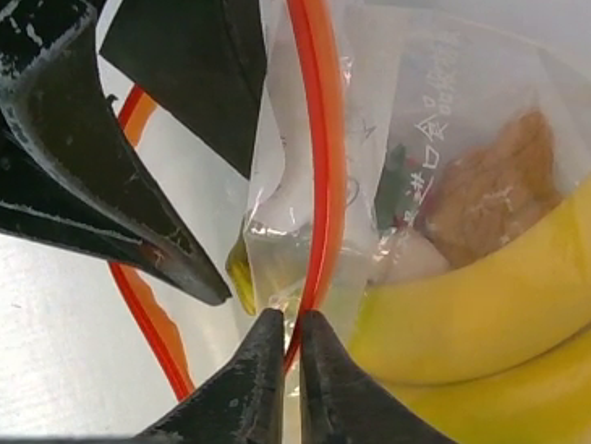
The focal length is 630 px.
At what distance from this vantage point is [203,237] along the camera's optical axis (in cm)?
28.7

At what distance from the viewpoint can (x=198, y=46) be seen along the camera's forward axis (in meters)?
0.18

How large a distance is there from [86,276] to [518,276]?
18.5cm

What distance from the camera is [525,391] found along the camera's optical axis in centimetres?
19.2

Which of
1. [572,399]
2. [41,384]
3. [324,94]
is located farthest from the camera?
[41,384]

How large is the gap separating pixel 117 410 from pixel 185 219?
9.0cm

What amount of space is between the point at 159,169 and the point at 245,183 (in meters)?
0.04

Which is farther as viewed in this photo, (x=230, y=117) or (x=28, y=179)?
(x=230, y=117)

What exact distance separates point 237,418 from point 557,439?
0.454 feet

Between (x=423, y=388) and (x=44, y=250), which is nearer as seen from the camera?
(x=423, y=388)

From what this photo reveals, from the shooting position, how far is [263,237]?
174 millimetres

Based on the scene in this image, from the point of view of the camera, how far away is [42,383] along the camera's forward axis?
276 millimetres

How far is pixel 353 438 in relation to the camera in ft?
0.26

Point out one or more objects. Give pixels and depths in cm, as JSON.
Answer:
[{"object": "yellow bananas", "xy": [552, 290], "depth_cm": 19.6}]

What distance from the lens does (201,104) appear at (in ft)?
0.66

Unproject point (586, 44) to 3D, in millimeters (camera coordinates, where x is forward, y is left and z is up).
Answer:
(310, -142, 86)

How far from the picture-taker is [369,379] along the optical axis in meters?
0.10

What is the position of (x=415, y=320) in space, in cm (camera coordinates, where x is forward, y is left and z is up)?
(20.1, -3.8, -3.1)
